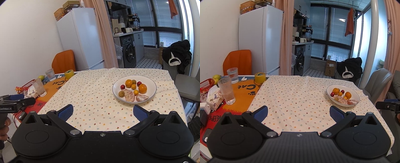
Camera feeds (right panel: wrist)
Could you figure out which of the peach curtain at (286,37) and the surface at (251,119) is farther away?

peach curtain at (286,37)

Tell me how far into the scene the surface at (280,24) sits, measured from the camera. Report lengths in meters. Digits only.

1.12

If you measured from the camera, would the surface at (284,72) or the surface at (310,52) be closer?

surface at (284,72)

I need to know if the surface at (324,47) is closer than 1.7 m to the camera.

no

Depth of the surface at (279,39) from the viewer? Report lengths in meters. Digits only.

1.23

